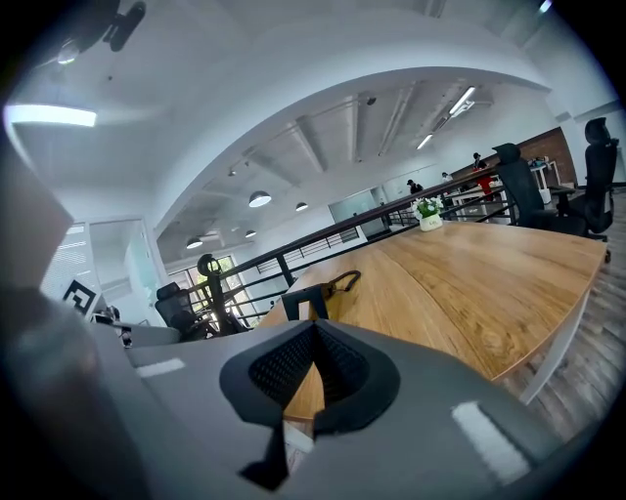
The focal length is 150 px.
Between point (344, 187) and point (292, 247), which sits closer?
point (292, 247)

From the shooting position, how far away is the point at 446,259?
35.7cm

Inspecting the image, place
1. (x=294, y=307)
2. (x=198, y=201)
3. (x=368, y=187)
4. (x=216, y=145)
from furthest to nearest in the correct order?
(x=368, y=187), (x=198, y=201), (x=216, y=145), (x=294, y=307)

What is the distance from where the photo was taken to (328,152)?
14.967ft

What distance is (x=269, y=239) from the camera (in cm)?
653.6

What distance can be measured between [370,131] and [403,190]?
9.115 ft

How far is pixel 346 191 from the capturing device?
18.930 ft

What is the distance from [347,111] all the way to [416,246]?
3.96m

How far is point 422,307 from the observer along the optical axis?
0.25 meters

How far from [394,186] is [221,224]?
694.8cm

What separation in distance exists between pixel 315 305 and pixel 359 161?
247.04 inches

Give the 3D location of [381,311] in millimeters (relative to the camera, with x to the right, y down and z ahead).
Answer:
(147, 142, 298)

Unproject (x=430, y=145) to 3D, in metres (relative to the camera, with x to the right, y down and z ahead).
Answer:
(4.507, -4.010, 4.234)

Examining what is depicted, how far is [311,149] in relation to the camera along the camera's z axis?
395.6 cm

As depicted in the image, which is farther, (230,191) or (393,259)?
(230,191)

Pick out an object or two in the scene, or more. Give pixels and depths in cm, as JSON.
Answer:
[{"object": "telephone", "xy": [305, 297], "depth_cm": 35.9}]

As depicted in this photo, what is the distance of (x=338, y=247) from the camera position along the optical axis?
20.859 ft

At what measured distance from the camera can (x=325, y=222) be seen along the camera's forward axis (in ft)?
20.16
